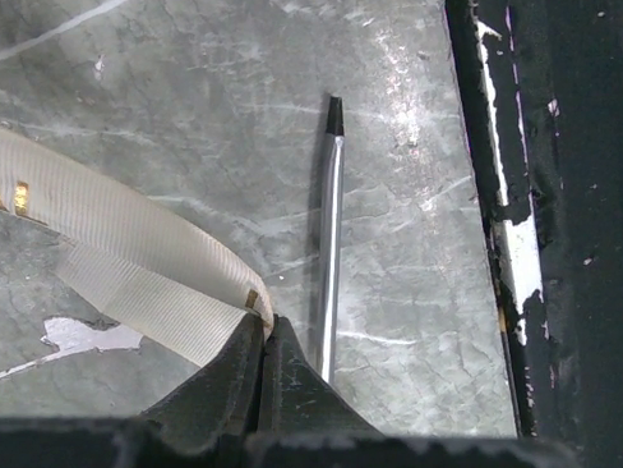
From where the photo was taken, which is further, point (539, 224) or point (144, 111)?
point (539, 224)

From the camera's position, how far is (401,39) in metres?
0.149

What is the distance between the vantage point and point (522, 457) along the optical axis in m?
0.033

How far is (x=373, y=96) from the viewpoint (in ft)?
0.501

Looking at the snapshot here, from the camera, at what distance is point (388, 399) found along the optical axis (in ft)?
0.620

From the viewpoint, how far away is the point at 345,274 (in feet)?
0.554

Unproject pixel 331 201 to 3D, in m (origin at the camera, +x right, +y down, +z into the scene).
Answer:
(0.005, -0.009, 0.156)

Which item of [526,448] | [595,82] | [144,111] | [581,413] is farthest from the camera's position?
[581,413]

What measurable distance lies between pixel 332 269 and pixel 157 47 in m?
0.077

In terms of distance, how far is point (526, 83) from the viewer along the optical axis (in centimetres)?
16.0

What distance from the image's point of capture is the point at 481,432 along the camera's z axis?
20.3 cm

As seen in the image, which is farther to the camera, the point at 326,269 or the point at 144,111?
the point at 326,269

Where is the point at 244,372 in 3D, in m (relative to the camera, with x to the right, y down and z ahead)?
(-0.012, 0.025, 0.099)

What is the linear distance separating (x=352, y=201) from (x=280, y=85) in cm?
3.9

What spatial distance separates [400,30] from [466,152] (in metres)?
0.040

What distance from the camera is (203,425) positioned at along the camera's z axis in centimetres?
7.5

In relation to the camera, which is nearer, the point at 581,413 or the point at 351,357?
the point at 351,357

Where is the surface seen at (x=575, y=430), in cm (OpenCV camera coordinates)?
(10.1, 7.5, 20.9)

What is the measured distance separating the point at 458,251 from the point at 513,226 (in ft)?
0.062

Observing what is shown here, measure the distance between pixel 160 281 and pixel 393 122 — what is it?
0.265ft

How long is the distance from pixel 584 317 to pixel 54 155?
17.5 cm

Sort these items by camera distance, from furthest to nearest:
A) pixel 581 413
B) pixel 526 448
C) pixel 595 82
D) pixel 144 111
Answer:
pixel 581 413
pixel 595 82
pixel 144 111
pixel 526 448

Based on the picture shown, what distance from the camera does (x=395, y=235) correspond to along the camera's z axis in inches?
6.63
